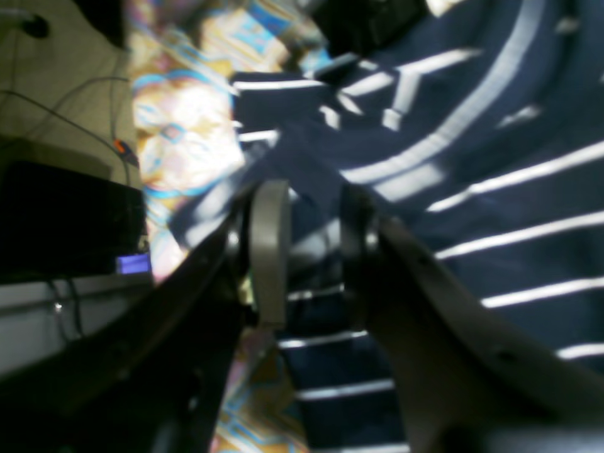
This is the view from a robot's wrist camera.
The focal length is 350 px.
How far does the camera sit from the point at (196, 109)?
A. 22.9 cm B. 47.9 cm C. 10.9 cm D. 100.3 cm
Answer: A
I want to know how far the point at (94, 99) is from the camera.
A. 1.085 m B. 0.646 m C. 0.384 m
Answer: A
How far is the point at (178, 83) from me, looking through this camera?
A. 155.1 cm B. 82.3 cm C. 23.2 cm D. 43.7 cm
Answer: C
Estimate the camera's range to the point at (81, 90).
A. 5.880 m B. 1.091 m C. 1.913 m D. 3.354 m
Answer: B
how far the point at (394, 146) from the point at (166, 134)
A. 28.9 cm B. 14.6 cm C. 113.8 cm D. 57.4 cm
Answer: B
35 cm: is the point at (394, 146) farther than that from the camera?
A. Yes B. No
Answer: B
